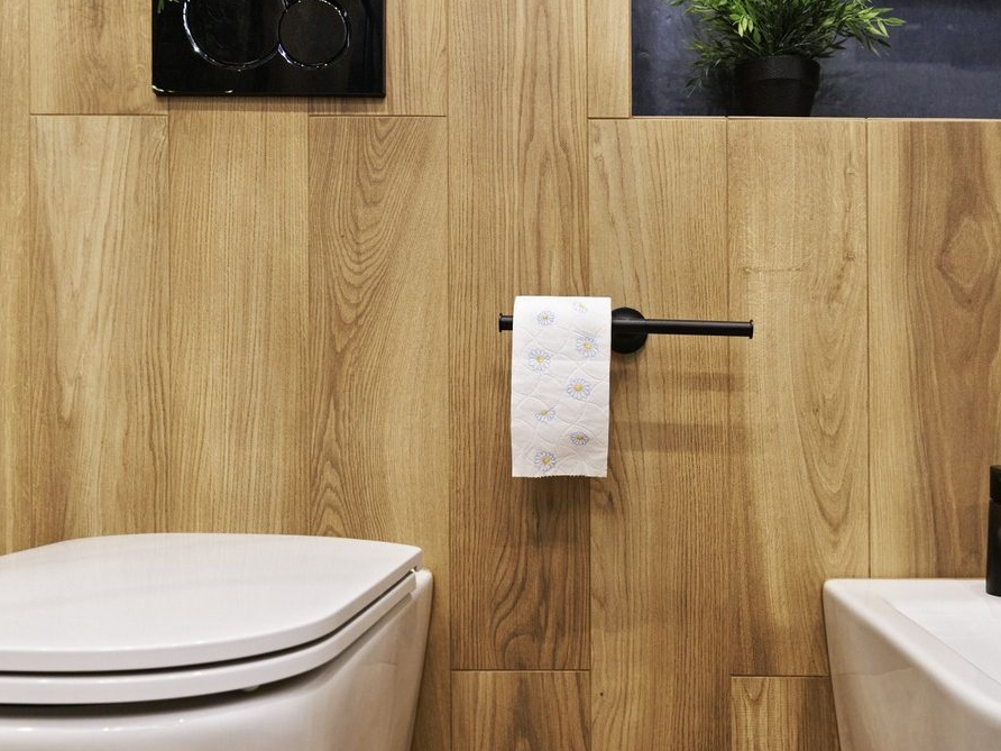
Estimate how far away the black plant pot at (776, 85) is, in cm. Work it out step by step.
Edges: (734, 84), (819, 84)
Actual span ≈ 10.7 cm
Span in pixels = 819 − 734 = 85 px
Focal length ≈ 1040 px
Depth = focal length × actual span / span in pixels = 1040 × 10.7 / 85 = 130.9 cm
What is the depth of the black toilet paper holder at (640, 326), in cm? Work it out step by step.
Edges: (500, 329), (754, 329)
Actual span ≈ 29.6 cm
Span in pixels = 754 − 500 = 254 px
Depth = focal length × actual span / span in pixels = 1040 × 29.6 / 254 = 121.2 cm
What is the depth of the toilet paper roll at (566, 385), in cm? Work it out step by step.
Edges: (562, 296), (558, 475)
Actual span ≈ 20.3 cm
Span in pixels = √((562 − 558)² + (475 − 296)²) = 179 px
Depth = focal length × actual span / span in pixels = 1040 × 20.3 / 179 = 117.9 cm
